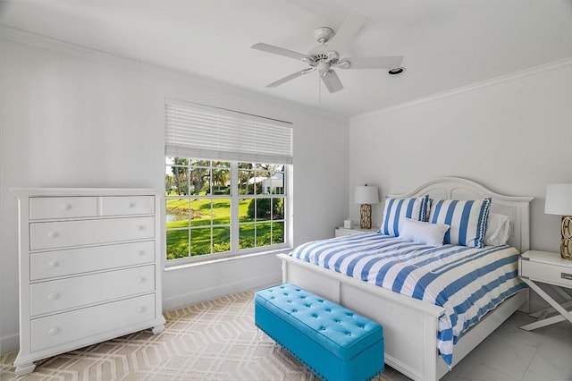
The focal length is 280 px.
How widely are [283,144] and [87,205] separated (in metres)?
2.52

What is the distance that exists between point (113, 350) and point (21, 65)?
8.14ft

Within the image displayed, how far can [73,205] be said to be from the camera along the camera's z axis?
7.18 feet

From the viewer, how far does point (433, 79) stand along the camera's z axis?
3.20m

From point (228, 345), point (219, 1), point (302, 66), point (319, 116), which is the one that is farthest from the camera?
point (319, 116)

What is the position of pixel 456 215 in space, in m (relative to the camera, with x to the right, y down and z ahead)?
(1.85, 0.28, 3.04)

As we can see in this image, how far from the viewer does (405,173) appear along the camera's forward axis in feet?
13.6

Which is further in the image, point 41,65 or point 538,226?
point 538,226

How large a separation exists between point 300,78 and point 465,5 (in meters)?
1.65

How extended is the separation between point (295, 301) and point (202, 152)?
2.00m

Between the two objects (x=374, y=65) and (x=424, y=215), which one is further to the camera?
(x=424, y=215)

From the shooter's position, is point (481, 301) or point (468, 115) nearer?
point (481, 301)

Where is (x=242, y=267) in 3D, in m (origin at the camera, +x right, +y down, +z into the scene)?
(-0.57, 1.01, 3.65)

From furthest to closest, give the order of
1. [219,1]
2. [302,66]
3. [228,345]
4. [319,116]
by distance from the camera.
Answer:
[319,116] → [302,66] → [228,345] → [219,1]

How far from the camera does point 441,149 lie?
3.72m

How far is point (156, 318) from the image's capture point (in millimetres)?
2562

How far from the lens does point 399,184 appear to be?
4.20 metres

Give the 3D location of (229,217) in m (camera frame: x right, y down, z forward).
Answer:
(-0.74, 0.35, 3.63)

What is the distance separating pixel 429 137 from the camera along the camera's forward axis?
151 inches

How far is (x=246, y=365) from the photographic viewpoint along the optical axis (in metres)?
2.12

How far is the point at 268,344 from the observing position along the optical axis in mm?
2398

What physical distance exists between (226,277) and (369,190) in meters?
2.42

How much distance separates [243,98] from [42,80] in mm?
1969
